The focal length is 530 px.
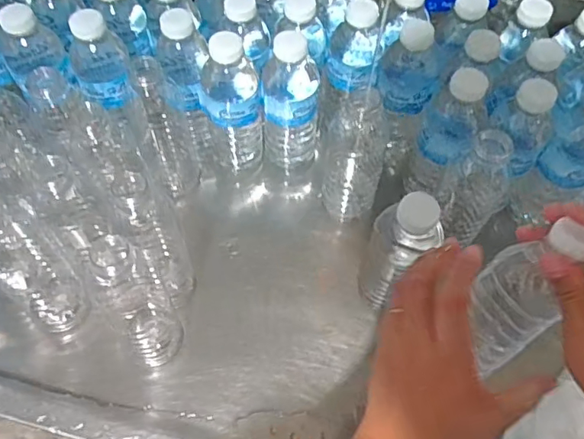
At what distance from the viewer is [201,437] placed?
472 mm

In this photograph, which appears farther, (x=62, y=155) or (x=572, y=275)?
(x=62, y=155)

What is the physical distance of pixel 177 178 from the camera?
604mm

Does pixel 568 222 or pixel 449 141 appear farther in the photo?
pixel 449 141

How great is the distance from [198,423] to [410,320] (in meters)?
0.244

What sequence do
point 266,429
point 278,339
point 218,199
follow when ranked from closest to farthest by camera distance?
point 266,429 < point 278,339 < point 218,199

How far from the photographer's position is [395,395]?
33.4 cm

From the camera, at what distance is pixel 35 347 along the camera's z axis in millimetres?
554

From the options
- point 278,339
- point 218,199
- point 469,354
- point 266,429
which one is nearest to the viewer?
point 469,354

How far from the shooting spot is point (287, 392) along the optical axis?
0.501 meters

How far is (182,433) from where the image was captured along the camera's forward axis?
474 mm

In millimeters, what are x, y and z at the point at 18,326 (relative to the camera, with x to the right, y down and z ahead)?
(-283, 111, 549)

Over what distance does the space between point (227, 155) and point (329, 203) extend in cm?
13.3

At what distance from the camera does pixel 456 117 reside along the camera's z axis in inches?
19.77

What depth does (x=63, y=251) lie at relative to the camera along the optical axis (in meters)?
0.515

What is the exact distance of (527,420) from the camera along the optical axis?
1.475ft

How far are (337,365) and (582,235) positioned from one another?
26.9 centimetres

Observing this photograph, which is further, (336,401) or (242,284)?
(242,284)

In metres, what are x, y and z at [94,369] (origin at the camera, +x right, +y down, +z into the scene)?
(-0.206, 0.155, 0.552)

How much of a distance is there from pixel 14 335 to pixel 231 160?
11.61 inches

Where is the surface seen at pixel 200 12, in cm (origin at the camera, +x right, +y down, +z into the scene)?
(-9.9, -22.3, 57.3)

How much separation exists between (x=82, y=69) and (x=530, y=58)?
43.7cm

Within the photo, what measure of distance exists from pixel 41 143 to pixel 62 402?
0.242 metres
